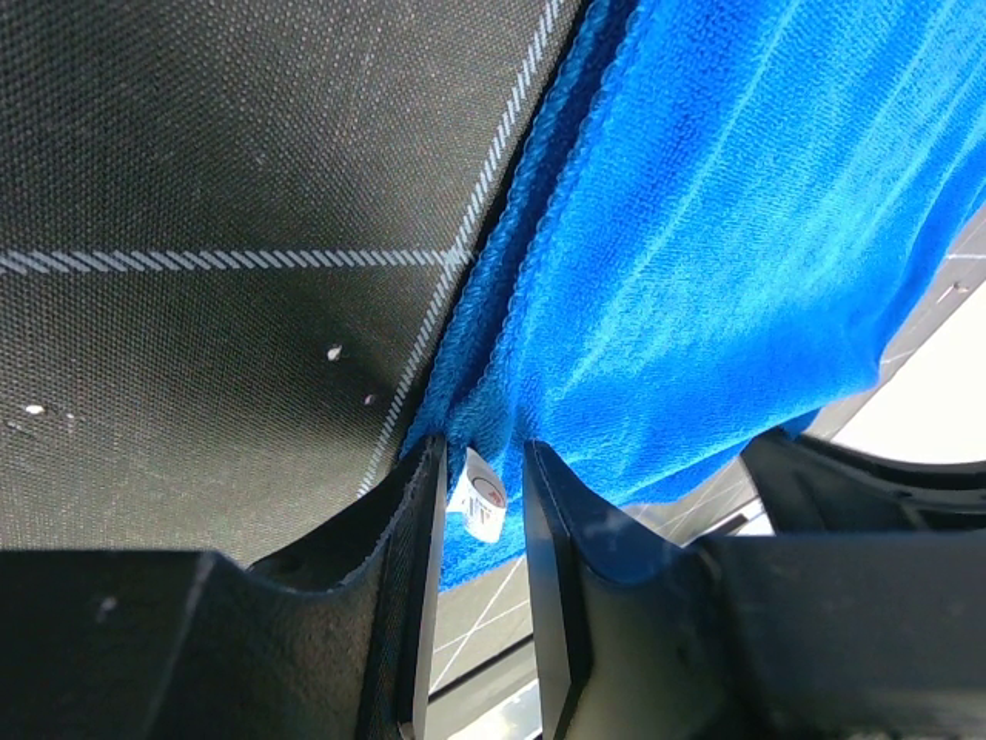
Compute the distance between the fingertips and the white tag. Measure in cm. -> About 1.2 cm straight-line.
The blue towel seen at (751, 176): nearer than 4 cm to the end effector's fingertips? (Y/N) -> N
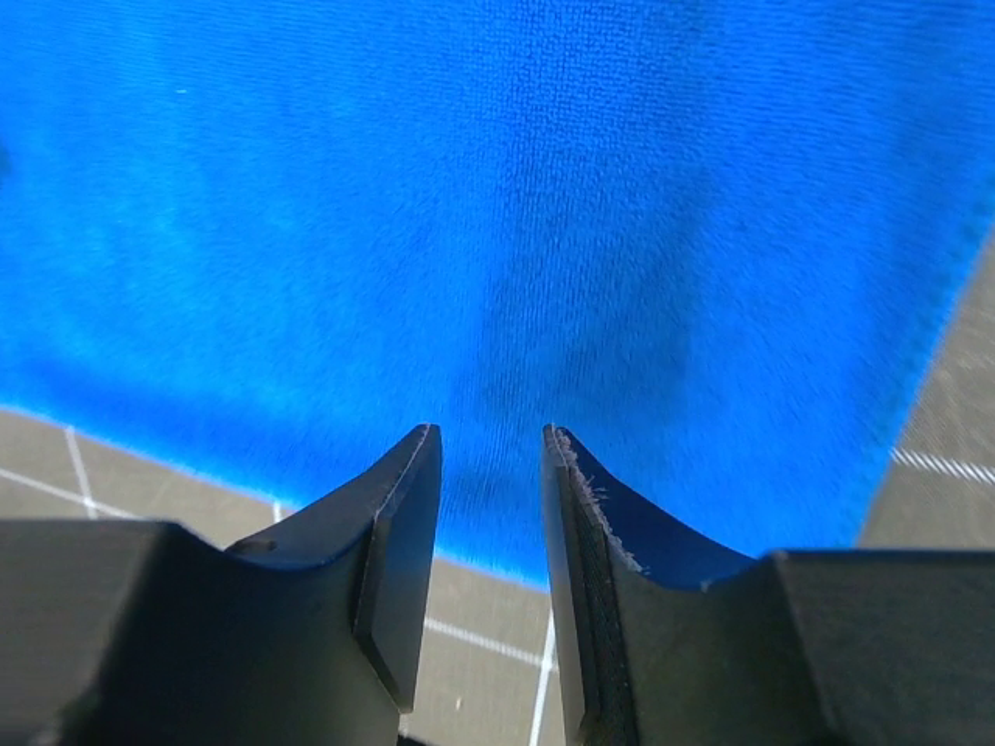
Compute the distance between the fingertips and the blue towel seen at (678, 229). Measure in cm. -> About 6.6 cm straight-line.
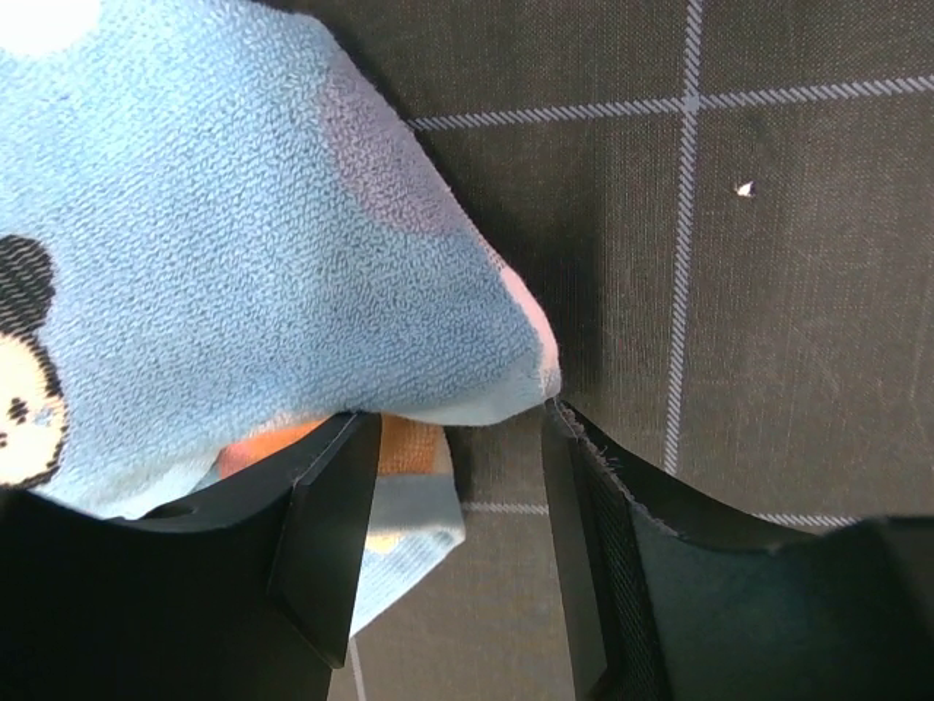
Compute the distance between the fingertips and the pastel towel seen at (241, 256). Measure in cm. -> About 6.6 cm straight-line.
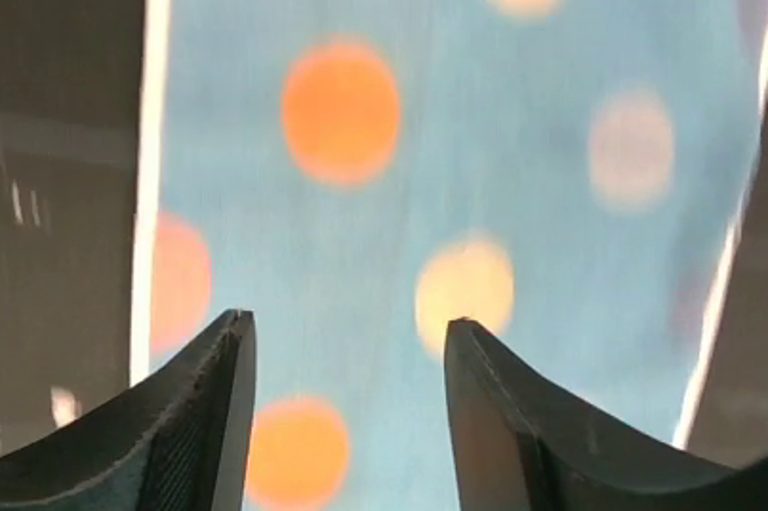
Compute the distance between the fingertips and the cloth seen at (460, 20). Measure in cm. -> About 16.2 cm straight-line.
